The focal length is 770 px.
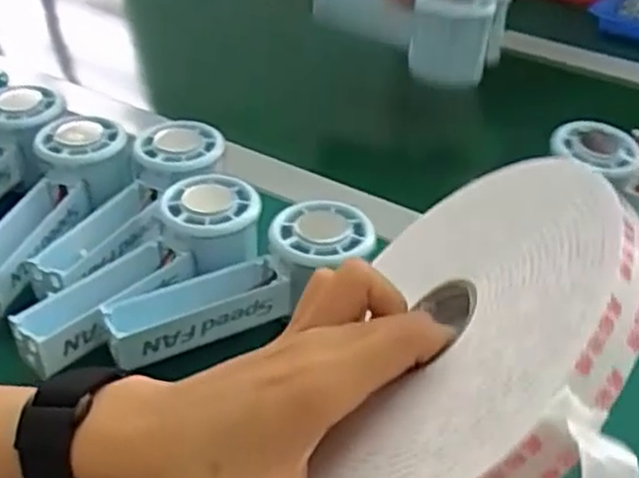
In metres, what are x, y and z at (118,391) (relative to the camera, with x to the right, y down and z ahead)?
(-0.078, 0.059, 0.299)

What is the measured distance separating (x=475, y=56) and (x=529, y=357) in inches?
14.09

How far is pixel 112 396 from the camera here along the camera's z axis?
29.7 cm

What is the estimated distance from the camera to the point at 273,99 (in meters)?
1.158

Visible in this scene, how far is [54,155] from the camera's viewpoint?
1.568 ft

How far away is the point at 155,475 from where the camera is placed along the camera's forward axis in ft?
0.904

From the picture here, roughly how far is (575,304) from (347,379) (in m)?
0.080

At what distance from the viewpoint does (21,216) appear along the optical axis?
465 millimetres

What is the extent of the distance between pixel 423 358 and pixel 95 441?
12.5cm

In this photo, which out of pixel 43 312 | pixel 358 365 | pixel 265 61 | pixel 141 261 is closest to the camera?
pixel 358 365

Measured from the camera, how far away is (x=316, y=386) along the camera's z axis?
26.3 cm

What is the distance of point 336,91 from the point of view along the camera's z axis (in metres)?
1.087

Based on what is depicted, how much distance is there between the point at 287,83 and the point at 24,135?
64.9cm

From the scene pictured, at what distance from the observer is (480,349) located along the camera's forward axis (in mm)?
255

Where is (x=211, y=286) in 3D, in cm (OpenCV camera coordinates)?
(-5.8, 2.6, 41.1)

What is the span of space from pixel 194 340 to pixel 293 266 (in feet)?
0.213

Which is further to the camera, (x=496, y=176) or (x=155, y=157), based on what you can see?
(x=155, y=157)

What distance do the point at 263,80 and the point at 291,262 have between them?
78.0 cm

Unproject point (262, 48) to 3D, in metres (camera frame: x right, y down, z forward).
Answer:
(-0.081, -0.269, 1.097)

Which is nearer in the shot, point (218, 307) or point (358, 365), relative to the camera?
point (358, 365)

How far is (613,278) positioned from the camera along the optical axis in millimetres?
227

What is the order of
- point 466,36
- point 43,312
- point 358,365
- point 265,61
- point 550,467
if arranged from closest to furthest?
point 550,467, point 358,365, point 43,312, point 466,36, point 265,61

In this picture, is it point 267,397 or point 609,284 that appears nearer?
point 609,284
